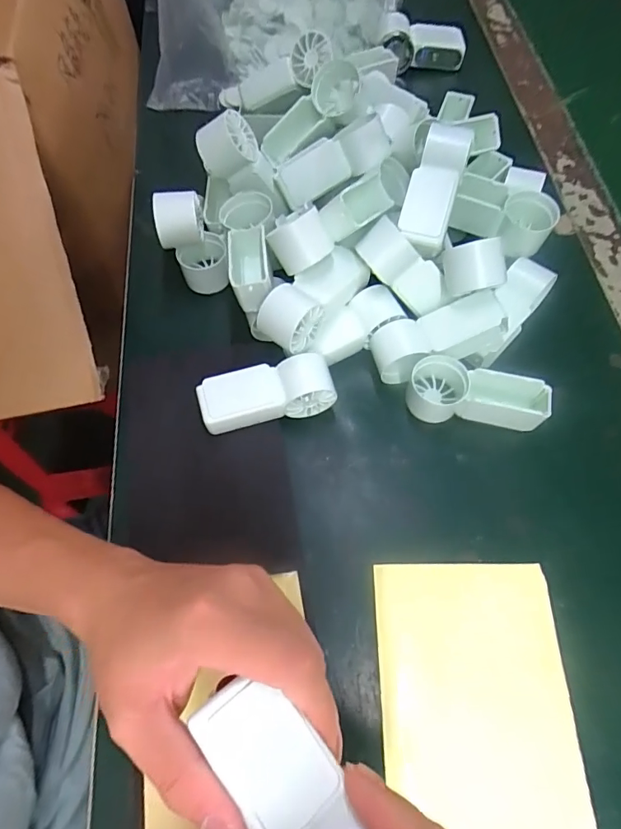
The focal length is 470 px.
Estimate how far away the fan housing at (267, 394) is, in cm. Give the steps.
Edges: (200, 412), (332, 379)
Real size ≈ 9.7 cm
Size in pixels = √((332 - 200)² + (412 - 379)²) = 136 px
Distance from the camera = focal length · real size / size in pixels = 470 · 9.7 / 136 = 33.5 cm
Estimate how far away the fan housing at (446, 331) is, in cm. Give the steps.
Edges: (374, 361), (505, 313)
Real size ≈ 10.2 cm
Size in pixels = √((505 - 374)² + (361 - 313)²) = 140 px
Distance from the camera = focal length · real size / size in pixels = 470 · 10.2 / 140 = 34.2 cm
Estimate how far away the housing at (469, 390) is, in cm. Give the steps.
Edges: (406, 386), (551, 400)
Real size ≈ 10.5 cm
Size in pixels = √((551 - 406)² + (400 - 386)²) = 146 px
Distance from the camera = focal length · real size / size in pixels = 470 · 10.5 / 146 = 33.8 cm
